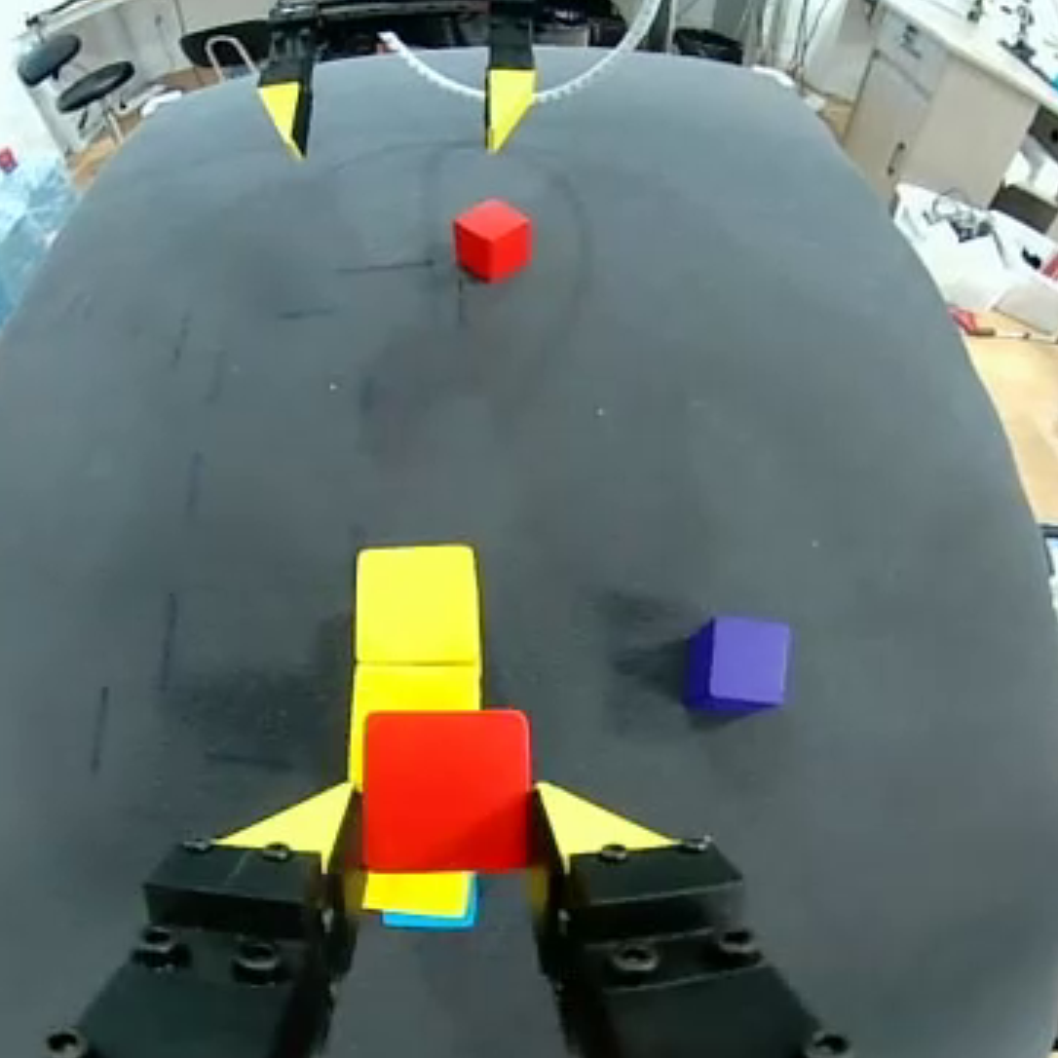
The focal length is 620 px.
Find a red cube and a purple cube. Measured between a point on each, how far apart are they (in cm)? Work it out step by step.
Red cube: at (451, 787), depth ≈ 10.5 cm
Purple cube: at (743, 664), depth ≈ 19.7 cm
Difference across the image ≈ 10.5 cm
Depth difference = 19.7 - 10.5 = 9.2 cm
Distance = sqrt(difference across the image^2 + depth difference^2) = sqrt(10.5^2 + 9.2^2) = 14.0 cm
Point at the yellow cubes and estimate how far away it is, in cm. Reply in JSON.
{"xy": [422, 612], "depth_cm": 15.3}
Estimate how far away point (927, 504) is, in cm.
24.5
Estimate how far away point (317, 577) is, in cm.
25.7
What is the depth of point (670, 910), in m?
0.070
